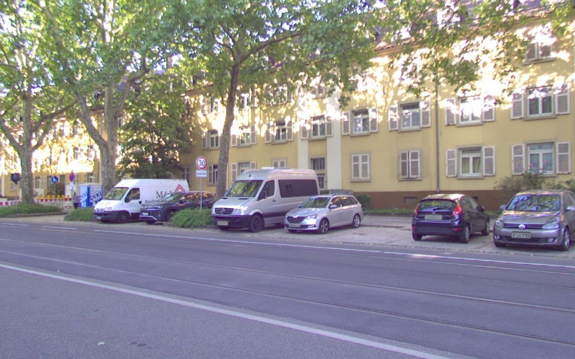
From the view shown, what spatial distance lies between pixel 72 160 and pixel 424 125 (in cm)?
4003

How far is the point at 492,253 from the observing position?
11997 mm

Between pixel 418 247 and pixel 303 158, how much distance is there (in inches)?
776

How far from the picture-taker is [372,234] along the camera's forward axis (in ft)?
58.0

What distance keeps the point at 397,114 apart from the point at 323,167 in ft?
20.8

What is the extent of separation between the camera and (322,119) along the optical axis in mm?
32852

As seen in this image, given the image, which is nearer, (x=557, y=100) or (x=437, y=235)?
(x=437, y=235)

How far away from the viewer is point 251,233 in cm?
1828

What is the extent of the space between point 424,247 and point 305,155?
64.8 feet

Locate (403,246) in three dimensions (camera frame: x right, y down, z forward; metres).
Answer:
(3.47, 1.97, 14.00)

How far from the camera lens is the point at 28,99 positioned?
1334 inches

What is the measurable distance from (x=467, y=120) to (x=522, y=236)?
16135 mm

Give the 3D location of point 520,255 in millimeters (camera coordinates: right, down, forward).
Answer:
(5671, 1805, 11488)

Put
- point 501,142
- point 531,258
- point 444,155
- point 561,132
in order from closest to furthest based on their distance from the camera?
point 531,258
point 561,132
point 501,142
point 444,155

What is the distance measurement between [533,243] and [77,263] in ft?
36.4

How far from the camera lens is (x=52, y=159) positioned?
53.9m

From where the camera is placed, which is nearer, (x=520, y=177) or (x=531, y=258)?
(x=531, y=258)

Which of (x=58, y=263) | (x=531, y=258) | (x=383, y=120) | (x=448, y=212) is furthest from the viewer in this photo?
(x=383, y=120)

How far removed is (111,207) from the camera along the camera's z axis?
23.6 meters

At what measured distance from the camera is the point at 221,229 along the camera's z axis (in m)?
19.1

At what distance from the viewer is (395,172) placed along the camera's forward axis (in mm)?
29055

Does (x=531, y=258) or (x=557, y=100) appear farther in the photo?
(x=557, y=100)

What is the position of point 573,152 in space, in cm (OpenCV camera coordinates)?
(1423, -129, 2358)
